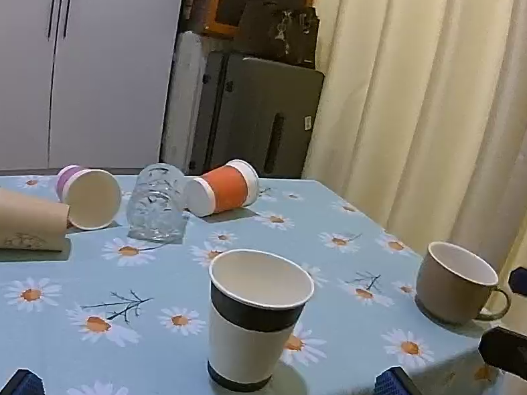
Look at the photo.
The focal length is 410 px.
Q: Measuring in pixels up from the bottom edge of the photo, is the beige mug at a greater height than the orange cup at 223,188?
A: No
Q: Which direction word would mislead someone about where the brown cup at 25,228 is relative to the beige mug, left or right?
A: Right
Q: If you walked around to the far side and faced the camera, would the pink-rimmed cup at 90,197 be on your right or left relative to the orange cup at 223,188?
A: Right
